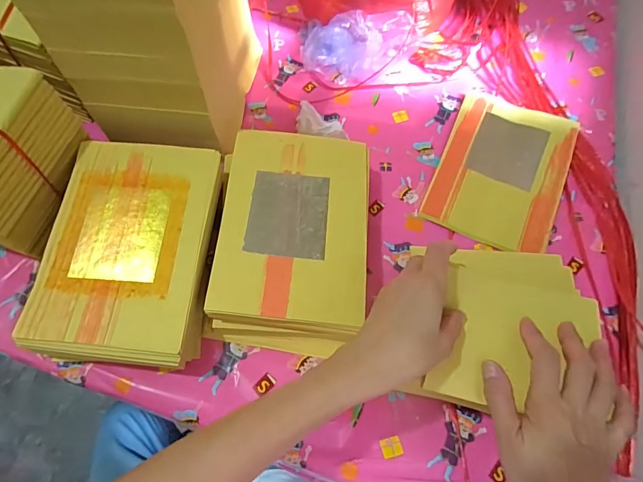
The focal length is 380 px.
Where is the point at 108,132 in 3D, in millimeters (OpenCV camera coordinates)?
(-277, -142, 471)

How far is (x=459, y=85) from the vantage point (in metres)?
0.60

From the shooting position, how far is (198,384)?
0.40 m

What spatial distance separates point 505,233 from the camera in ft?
1.64

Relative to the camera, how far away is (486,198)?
1.706 feet

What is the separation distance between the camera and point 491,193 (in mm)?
523

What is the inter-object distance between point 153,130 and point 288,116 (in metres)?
0.20

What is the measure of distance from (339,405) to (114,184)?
338mm

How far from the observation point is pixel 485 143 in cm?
55.9

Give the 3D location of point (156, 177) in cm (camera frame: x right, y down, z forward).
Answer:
(-19.0, -7.3, 42.0)

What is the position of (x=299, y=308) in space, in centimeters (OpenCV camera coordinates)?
(-2.3, 6.8, 38.0)

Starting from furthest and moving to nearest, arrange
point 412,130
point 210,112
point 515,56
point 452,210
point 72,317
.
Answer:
point 515,56 > point 412,130 > point 452,210 > point 210,112 > point 72,317

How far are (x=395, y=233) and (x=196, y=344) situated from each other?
0.28 m

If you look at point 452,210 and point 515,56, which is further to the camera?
point 515,56

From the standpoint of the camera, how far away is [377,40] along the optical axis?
1.871 ft

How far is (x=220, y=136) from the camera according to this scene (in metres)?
0.48

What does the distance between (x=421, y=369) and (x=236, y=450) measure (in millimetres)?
145

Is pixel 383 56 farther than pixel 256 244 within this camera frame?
Yes

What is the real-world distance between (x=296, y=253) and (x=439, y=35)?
1.546 ft

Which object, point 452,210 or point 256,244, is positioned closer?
point 256,244

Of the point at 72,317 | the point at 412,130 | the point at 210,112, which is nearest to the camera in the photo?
the point at 72,317

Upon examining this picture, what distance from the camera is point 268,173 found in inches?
17.42

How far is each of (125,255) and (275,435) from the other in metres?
0.24
